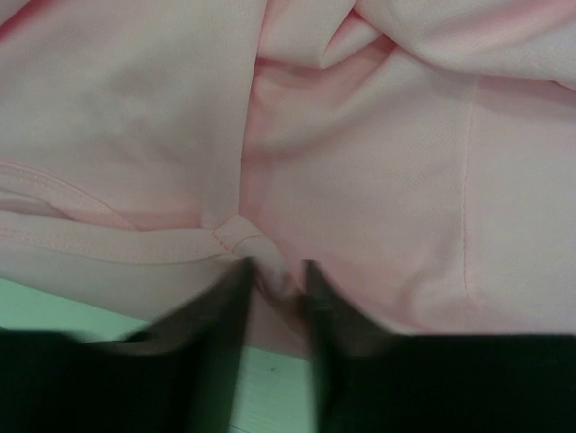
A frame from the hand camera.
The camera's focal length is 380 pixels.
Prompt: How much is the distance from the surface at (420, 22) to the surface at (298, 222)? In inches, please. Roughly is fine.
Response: Approximately 3 in

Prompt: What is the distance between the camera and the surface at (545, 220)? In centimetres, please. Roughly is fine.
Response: Approximately 16 cm

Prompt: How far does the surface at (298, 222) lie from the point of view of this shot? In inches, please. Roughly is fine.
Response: Approximately 7 in

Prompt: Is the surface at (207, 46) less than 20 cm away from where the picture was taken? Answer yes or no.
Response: Yes

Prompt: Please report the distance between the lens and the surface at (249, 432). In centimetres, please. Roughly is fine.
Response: Approximately 20 cm

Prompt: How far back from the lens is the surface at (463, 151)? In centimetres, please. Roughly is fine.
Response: Approximately 15 cm

